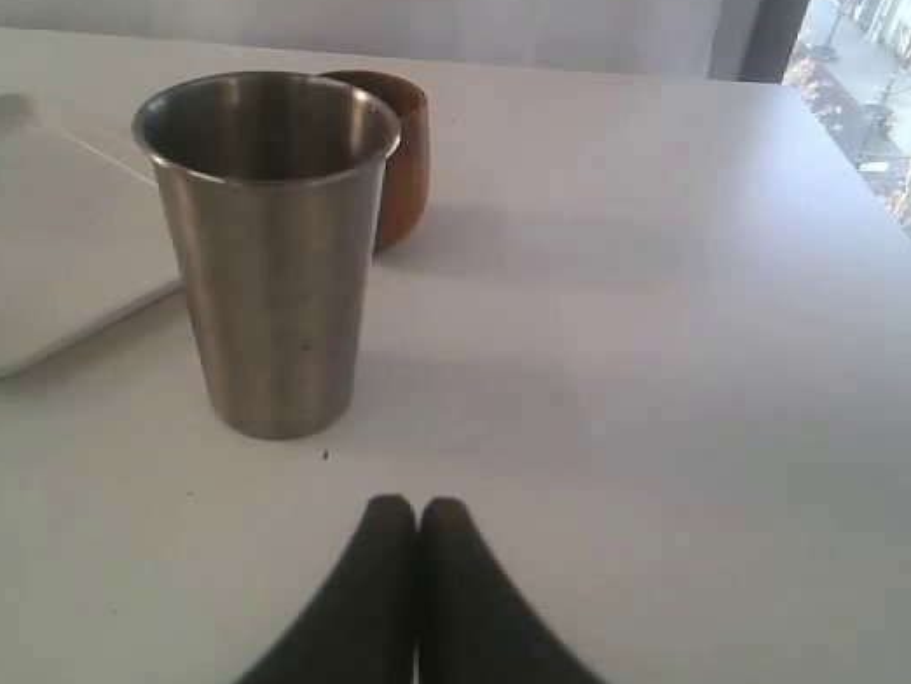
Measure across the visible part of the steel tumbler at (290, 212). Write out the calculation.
Physical size: about 13.6 cm
Edge pixels: (250, 72), (347, 407)
Size in the image = sqrt((347 - 250)^2 + (407 - 72)^2) = 349 px
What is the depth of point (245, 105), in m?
0.33
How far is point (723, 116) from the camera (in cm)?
65.3
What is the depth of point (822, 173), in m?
0.58
